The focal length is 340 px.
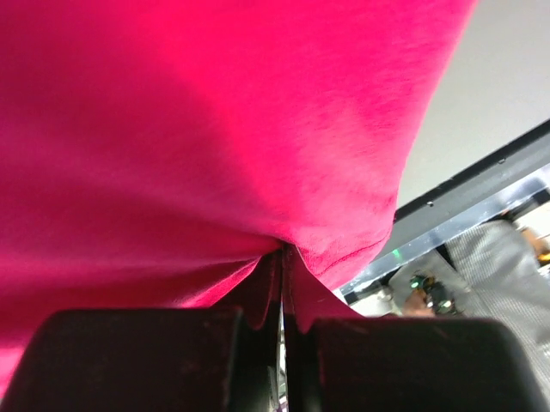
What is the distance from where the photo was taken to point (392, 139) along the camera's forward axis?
0.412 feet

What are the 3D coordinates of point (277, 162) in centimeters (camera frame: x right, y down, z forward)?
(-0.1, -1.4, 11.1)

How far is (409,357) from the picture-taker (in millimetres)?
31

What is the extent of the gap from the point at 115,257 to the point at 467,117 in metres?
0.160

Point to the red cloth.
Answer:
(258, 154)

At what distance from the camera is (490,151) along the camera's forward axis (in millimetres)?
194

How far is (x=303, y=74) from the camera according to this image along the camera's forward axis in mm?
92

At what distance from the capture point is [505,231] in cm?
92.0

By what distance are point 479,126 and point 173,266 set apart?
158mm

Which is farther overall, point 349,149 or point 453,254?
point 453,254

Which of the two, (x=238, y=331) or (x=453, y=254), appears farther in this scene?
(x=453, y=254)

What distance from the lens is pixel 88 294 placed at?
12.6 cm

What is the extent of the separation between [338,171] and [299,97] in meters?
0.037

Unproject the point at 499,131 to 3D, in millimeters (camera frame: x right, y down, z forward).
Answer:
(117, -40, 177)

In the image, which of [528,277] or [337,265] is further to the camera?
[528,277]

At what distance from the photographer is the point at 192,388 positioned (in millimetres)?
30

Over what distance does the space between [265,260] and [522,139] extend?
0.200 m

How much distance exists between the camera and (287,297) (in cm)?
8.7
